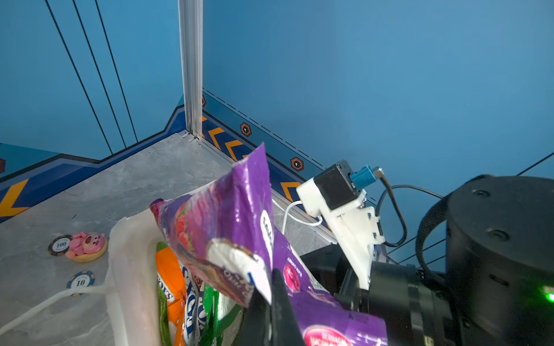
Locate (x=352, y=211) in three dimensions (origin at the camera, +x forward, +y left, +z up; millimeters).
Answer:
(165, -70, -34)

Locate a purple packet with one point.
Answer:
(228, 210)

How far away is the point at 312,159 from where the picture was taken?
21.44 inches

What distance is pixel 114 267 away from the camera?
0.201 meters

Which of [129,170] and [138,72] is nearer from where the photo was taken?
[138,72]

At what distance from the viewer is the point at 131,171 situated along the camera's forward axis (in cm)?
54.7

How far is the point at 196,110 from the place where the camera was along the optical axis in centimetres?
68.6

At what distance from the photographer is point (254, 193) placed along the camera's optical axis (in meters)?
0.086

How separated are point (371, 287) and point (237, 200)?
0.465 ft

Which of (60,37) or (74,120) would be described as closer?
(60,37)

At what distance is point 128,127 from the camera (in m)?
0.549

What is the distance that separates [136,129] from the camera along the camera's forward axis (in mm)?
571

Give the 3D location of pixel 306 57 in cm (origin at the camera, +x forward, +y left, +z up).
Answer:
(42.3, -8.0, 22.9)

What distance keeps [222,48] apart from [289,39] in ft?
0.676

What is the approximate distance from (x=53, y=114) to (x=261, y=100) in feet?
1.484

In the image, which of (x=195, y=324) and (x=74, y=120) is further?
(x=74, y=120)

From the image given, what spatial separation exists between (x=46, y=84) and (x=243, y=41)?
1.327 ft

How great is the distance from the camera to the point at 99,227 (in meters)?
0.438
